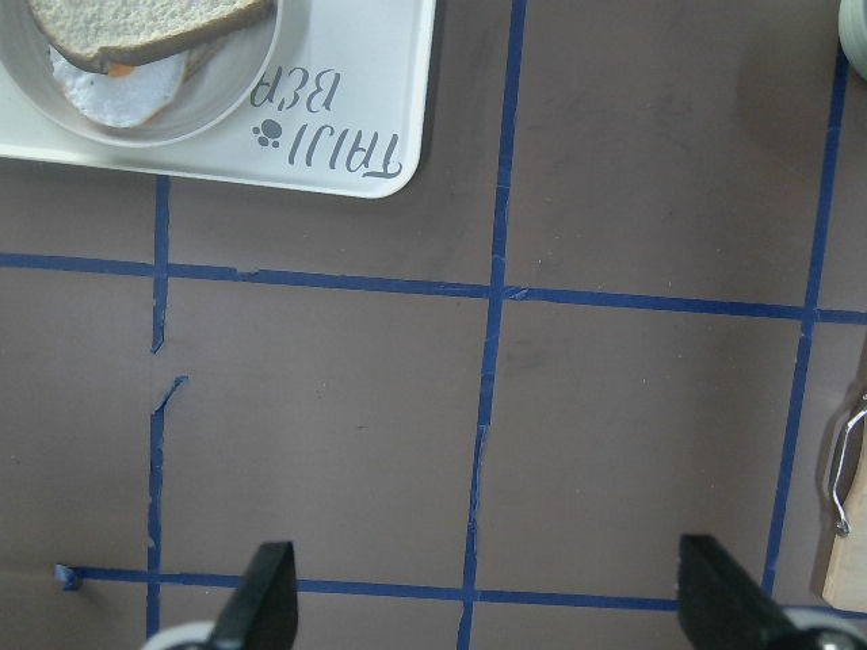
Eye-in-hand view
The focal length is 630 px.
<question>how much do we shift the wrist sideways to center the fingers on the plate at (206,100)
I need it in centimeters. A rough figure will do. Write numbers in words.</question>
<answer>seventeen centimetres left</answer>
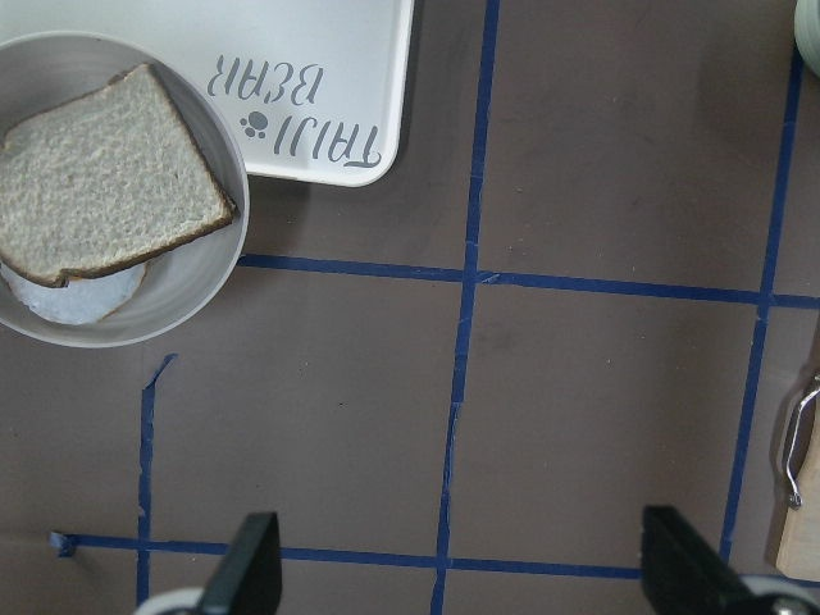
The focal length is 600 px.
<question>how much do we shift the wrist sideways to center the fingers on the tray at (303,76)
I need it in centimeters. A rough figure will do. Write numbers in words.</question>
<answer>nine centimetres left</answer>
